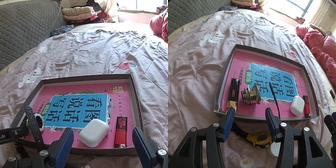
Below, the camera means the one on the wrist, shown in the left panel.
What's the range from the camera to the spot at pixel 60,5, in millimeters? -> Looks like 1597 mm.
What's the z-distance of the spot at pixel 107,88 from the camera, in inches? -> I'd estimate 13.1 in.
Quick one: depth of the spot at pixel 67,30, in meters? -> Looks like 1.416 m.
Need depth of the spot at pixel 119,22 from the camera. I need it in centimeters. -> It's 241.0 cm away.
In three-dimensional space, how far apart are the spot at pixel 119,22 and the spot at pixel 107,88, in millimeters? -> Somewhere around 2669 mm.
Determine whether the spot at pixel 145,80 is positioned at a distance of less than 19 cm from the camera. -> No.
